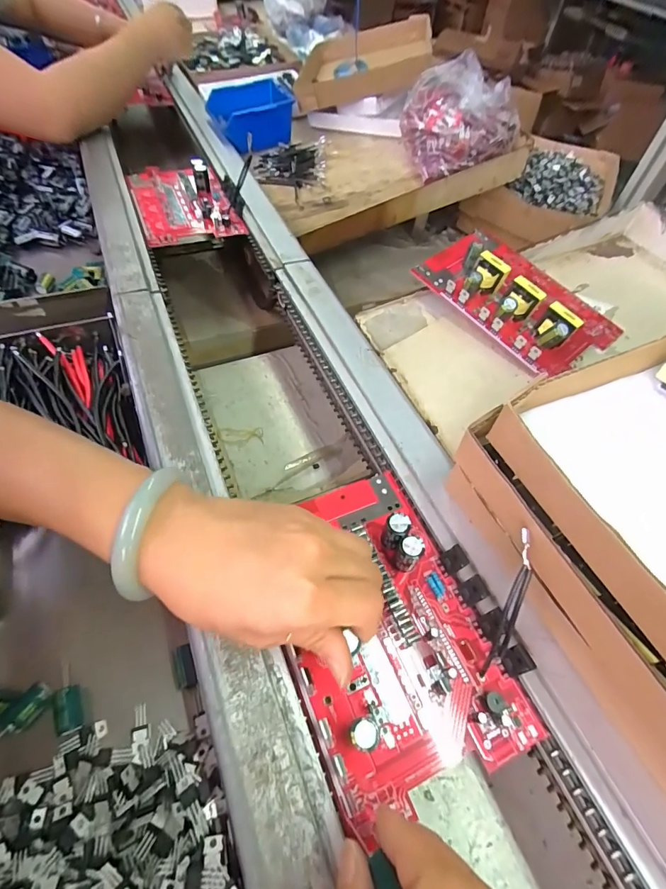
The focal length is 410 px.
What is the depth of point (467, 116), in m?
0.561
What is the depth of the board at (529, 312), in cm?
43.4
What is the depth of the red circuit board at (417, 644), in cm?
27.0
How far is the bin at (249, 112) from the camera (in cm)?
71.3
